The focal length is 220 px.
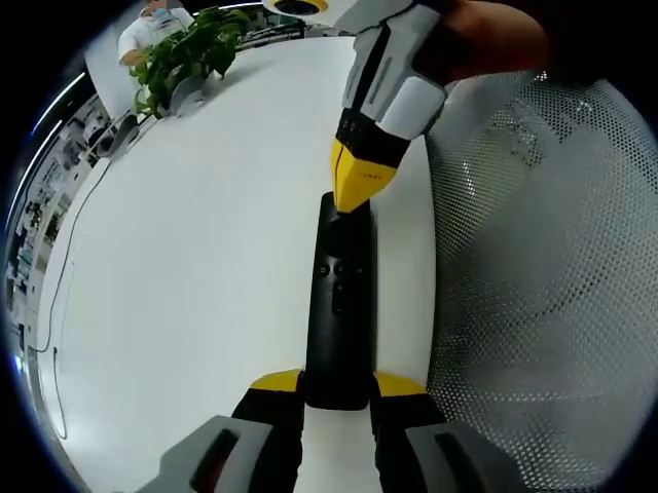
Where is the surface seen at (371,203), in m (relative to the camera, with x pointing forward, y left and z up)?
(0.172, -0.026, 0.050)

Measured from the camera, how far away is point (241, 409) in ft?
0.218

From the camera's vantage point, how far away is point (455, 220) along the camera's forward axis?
0.499 feet

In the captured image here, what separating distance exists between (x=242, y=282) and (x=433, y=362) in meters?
0.146

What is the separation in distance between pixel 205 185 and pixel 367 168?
19.2 cm

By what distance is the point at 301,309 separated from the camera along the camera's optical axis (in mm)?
140

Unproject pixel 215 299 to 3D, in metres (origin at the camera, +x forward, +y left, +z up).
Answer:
(0.143, 0.094, -0.026)

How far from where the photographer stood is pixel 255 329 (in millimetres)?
135

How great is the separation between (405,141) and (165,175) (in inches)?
12.35

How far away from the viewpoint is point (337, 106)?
0.810ft

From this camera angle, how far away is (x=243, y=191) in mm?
184

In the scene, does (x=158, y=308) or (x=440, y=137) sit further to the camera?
(x=440, y=137)

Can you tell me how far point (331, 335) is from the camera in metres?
0.120

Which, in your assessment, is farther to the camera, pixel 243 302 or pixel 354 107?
pixel 243 302

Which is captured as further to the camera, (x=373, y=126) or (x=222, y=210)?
(x=222, y=210)

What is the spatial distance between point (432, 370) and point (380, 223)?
4.50 inches

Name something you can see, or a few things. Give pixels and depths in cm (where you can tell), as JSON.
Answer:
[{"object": "potted plant", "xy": [185, 57]}, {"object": "slim black remote control", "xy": [339, 318], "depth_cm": 12.3}, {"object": "white table", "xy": [195, 267], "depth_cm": 15.4}]

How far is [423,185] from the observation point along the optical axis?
7.09 inches
